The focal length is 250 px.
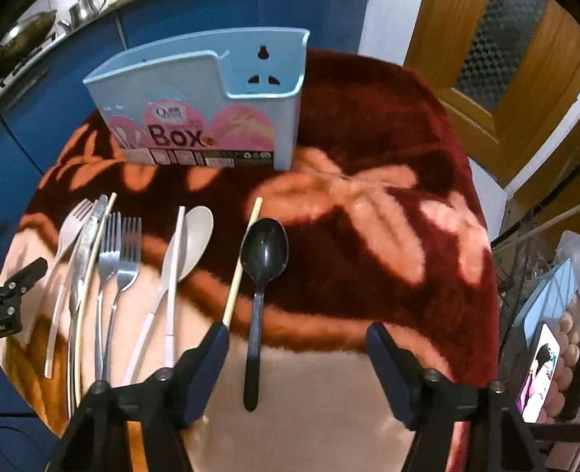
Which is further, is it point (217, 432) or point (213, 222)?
point (213, 222)

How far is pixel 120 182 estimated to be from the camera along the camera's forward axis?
0.199m

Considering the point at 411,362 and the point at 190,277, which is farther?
the point at 190,277

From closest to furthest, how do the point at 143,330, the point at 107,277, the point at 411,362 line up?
the point at 411,362
the point at 143,330
the point at 107,277

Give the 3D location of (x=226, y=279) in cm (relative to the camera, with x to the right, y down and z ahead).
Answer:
(-4.1, 2.7, 15.4)

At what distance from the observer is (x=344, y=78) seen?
0.290 metres

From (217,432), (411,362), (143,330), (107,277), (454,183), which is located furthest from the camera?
(454,183)

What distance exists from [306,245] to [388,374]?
10.3 cm

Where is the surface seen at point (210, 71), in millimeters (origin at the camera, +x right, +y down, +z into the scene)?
(-51, -107, 126)

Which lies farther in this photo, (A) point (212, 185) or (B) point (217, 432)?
(A) point (212, 185)

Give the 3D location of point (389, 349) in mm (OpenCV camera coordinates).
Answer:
(39, 44, 83)

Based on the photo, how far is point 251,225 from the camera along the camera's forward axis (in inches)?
6.21

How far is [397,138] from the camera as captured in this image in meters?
0.226

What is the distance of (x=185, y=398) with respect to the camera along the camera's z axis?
61 mm

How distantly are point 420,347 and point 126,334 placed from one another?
0.202m

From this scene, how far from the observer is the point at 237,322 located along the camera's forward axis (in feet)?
0.462

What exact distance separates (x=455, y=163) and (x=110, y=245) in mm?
339

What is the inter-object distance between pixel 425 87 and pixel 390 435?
1.397ft

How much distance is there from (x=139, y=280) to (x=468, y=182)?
0.318 m

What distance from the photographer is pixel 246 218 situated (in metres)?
0.177

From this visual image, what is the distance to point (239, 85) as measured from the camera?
19.2cm

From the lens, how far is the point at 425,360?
0.128 metres

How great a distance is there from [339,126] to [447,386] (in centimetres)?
24.1
